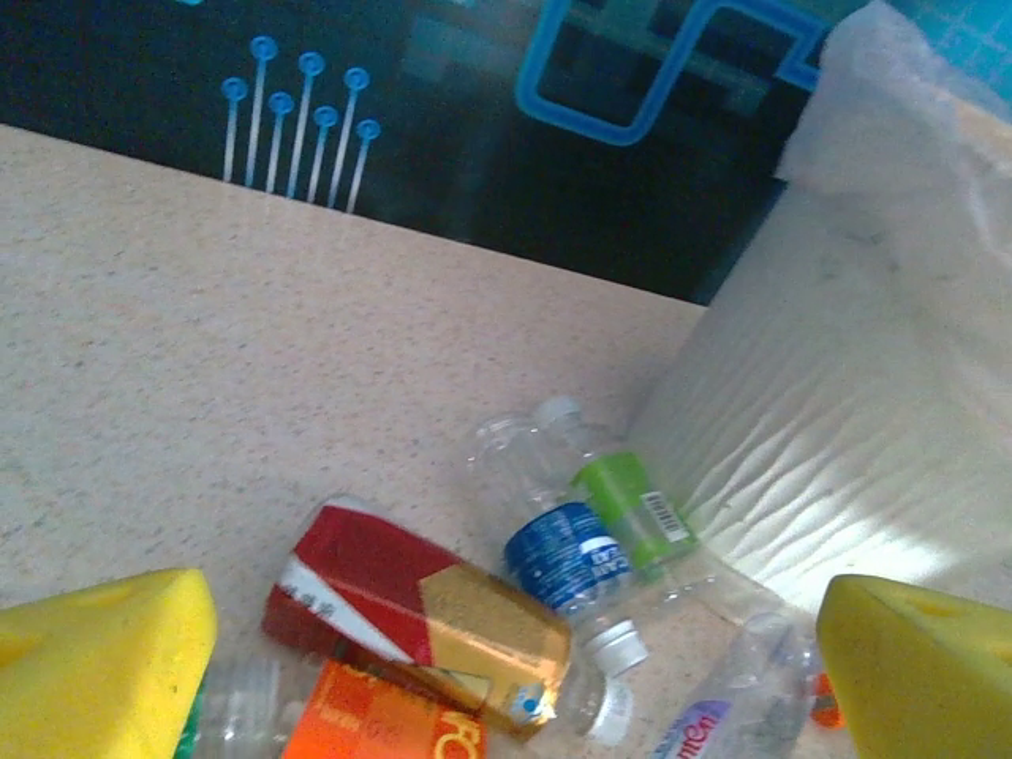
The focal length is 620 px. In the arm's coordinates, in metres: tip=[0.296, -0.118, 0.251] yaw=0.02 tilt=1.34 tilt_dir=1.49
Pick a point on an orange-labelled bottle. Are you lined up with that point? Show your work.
Orange-labelled bottle: pixel (380, 718)
Going straight down, the gripper lands: below the picture
Offset right in the picture ≈ 0.018 m
Offset up in the picture ≈ 0.046 m
Picture right, in the arm's axes = (cos(yaw), sin(yaw)) = (cos(0.02), sin(0.02)) = (1.000, 0.020)
Picture up, in the arm's axes = (-sin(yaw), cos(yaw)) = (-0.020, 1.000)
Move = offset right * picture right + offset up * picture up = 0.018 * (1.000, 0.020) + 0.046 * (-0.020, 1.000) = (0.017, 0.046) m
New position = tip + move = (0.296, -0.118) + (0.017, 0.046) = (0.313, -0.072) m
Distance to move = sqrt(0.017^2 + 0.046^2) = 0.049 m
Lined up (within 0.02 m)? 0.049 >= 0.02, so no
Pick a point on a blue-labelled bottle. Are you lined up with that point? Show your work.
Blue-labelled bottle: pixel (562, 554)
Going straight down, the gripper lands: below the picture
Offset right in the picture ≈ 0.102 m
Offset up in the picture ≈ 0.142 m
Picture right, in the arm's axes = (cos(yaw), sin(yaw)) = (cos(0.02), sin(0.02)) = (1.000, 0.020)
Picture up, in the arm's axes = (-sin(yaw), cos(yaw)) = (-0.020, 1.000)
Move = offset right * picture right + offset up * picture up = 0.102 * (1.000, 0.020) + 0.142 * (-0.020, 1.000) = (0.099, 0.144) m
New position = tip + move = (0.296, -0.118) + (0.099, 0.144) = (0.395, 0.026) m
Distance to move = sqrt(0.099^2 + 0.144^2) = 0.175 m
Lined up (within 0.02 m)? 0.175 >= 0.02, so no
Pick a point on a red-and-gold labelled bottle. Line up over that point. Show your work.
Red-and-gold labelled bottle: pixel (427, 609)
Going straight down, the gripper lands: below the picture
Offset right in the picture ≈ 0.030 m
Offset up in the picture ≈ 0.091 m
Picture right, in the arm's axes = (cos(yaw), sin(yaw)) = (cos(0.02), sin(0.02)) = (1.000, 0.020)
Picture up, in the arm's axes = (-sin(yaw), cos(yaw)) = (-0.020, 1.000)
Move = offset right * picture right + offset up * picture up = 0.030 * (1.000, 0.020) + 0.091 * (-0.020, 1.000) = (0.028, 0.092) m
New position = tip + move = (0.296, -0.118) + (0.028, 0.092) = (0.324, -0.026) m
Distance to move = sqrt(0.028^2 + 0.092^2) = 0.096 m
Lined up before the move (within 0.02 m)? 0.096 >= 0.02, so no
